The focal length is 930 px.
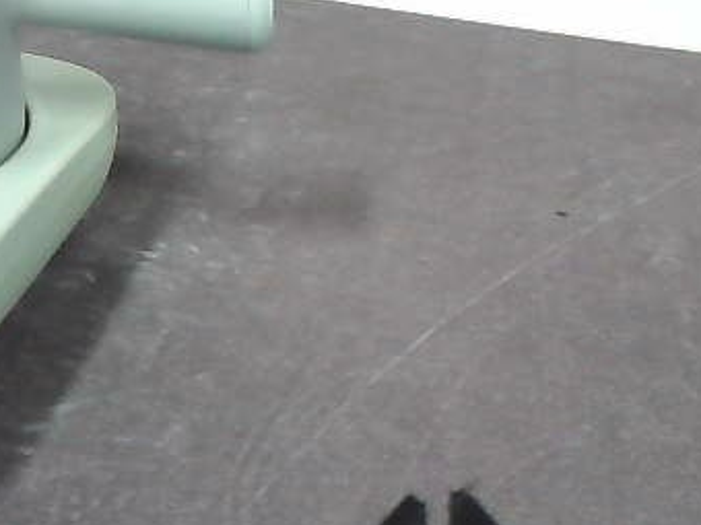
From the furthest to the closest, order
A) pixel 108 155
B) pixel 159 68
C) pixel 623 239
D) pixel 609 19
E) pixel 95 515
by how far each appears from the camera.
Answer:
pixel 609 19 > pixel 159 68 > pixel 623 239 > pixel 108 155 > pixel 95 515

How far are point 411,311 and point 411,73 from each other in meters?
0.27

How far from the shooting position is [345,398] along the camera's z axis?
32.1 cm

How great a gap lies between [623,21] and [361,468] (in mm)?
510

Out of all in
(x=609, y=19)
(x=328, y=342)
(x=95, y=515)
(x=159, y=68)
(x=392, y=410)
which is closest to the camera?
(x=95, y=515)

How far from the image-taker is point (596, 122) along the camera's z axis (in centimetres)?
55.5

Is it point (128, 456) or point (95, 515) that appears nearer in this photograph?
point (95, 515)

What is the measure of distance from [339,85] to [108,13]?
261mm

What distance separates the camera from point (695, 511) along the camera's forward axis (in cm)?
28.7

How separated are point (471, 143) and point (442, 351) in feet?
0.63

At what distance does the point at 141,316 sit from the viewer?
0.35 metres

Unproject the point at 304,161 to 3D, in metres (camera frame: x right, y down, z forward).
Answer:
(-0.023, -0.051, 0.474)

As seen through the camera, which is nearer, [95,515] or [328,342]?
[95,515]

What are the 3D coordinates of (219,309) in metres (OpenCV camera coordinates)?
(-0.050, 0.018, 0.360)

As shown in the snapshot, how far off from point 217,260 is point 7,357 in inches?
3.68

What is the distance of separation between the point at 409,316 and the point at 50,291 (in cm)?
13.5

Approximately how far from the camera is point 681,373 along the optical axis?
34.8 cm

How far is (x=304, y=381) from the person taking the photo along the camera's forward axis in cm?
32.7

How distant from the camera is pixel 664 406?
33.0cm

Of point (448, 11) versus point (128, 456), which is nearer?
point (128, 456)

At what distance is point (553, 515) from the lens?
11.08 inches

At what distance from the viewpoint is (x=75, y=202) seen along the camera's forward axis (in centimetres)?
34.5

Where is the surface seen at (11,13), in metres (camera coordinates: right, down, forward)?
(-0.107, -0.079, 0.312)
